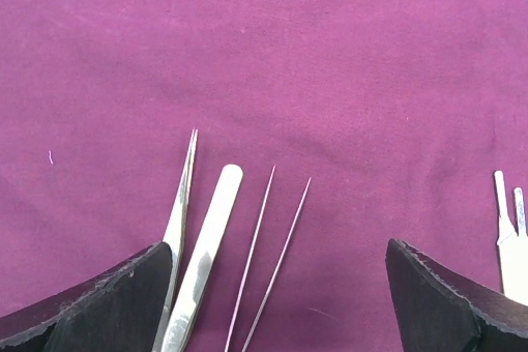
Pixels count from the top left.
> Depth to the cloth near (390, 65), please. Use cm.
19 cm from the camera.
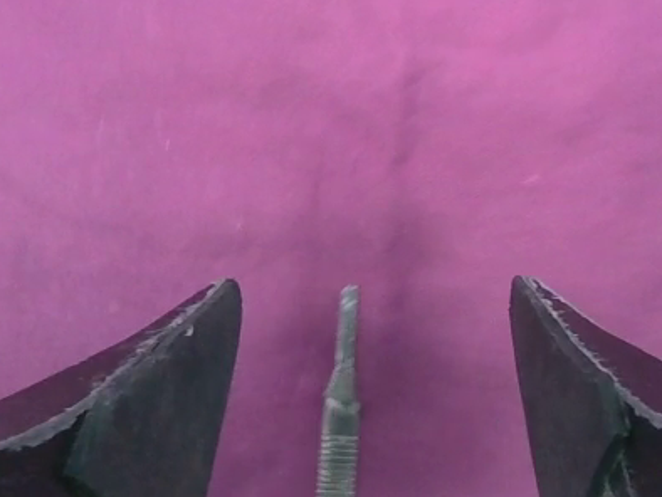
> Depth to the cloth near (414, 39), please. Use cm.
19 cm from the camera.
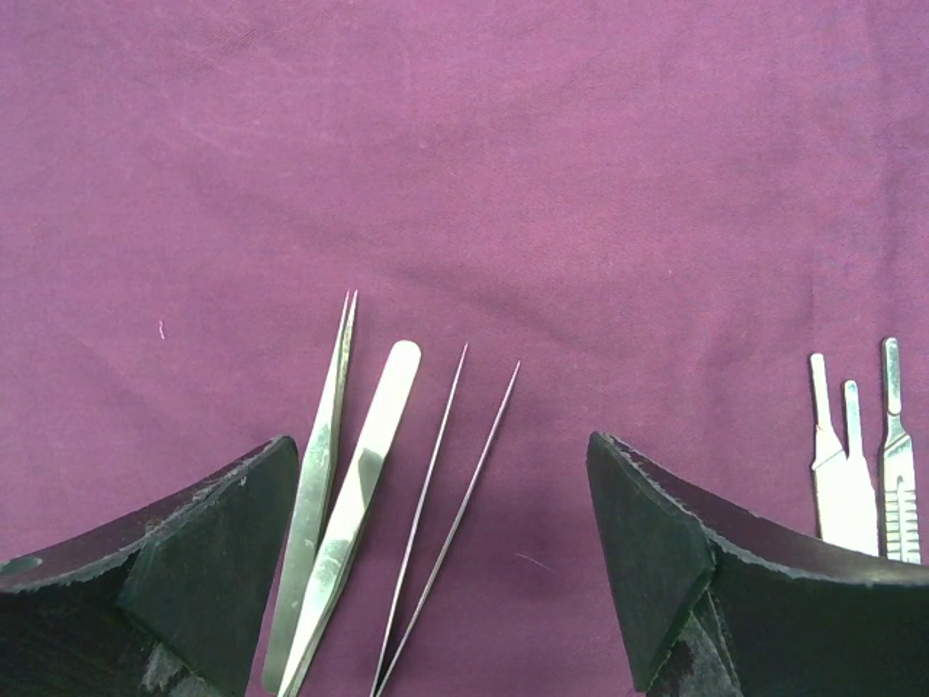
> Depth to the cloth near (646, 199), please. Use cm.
17 cm from the camera.
